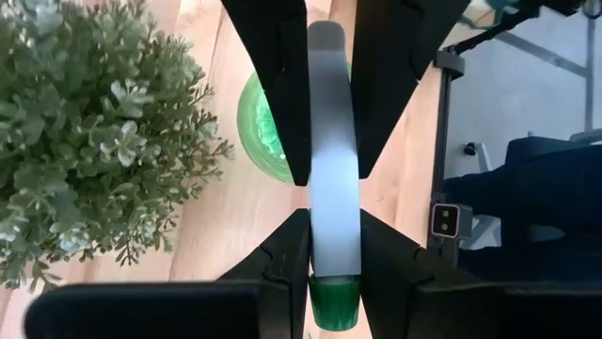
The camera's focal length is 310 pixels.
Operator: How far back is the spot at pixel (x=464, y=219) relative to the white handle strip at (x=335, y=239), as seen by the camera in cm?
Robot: 31.2 cm farther.
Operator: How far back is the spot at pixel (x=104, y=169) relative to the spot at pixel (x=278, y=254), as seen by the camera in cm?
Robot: 8.6 cm farther.
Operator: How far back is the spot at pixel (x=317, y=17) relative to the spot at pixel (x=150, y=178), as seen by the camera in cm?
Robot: 22.8 cm farther.
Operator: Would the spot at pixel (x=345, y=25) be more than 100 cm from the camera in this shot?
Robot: no
